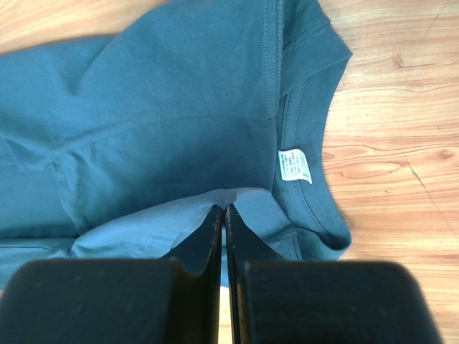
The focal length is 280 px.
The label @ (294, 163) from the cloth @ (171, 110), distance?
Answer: I get 10.4 centimeters.
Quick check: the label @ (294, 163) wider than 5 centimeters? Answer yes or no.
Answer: No
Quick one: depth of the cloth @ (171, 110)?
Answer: Depth: 21.0 centimeters.
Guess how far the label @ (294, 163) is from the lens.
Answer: About 22.1 centimeters.
